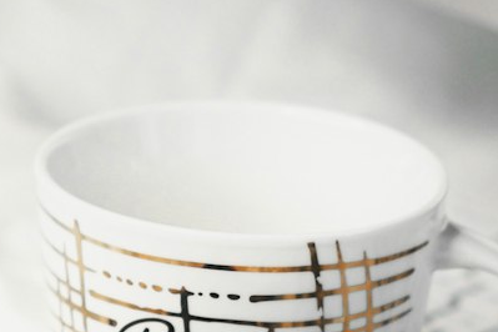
How far into the scene is the mug rim at (216, 232), counting from the camera?
a. 40.1 centimetres
b. 99.5 centimetres
c. 63.2 centimetres

c

How far into the scene is the white mug at (251, 317), counting from the camera?
a. 285.7 centimetres
b. 131.9 centimetres
c. 618.7 centimetres
d. 60.9 centimetres

d

How far into the scene is the surface at (207, 307), counting from the camera?
a. 15.6 centimetres
b. 60.7 centimetres
c. 7.9 centimetres
d. 30.8 centimetres

b

How far into the scene is the surface at (406, 268), counting from the camera?
a. 63.0 centimetres
b. 30.1 centimetres

a

